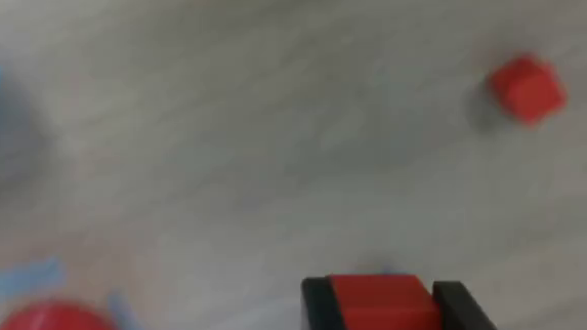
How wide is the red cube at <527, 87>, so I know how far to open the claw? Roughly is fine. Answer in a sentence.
From the image, the width of the red cube at <527, 87> is estimated at 0.03 meters.

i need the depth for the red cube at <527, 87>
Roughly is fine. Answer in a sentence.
Measured from the camera, the red cube at <527, 87> is 0.32 meters away.

